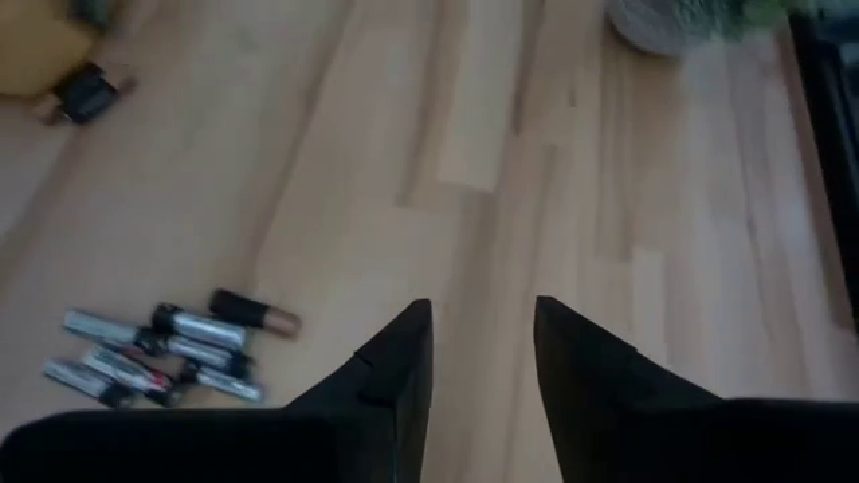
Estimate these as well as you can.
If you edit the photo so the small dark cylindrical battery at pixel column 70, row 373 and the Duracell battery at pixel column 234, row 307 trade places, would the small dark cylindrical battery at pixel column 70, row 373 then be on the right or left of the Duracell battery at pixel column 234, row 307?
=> Right
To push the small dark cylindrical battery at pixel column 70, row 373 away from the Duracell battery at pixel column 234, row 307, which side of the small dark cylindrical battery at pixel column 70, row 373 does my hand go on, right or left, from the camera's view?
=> Right
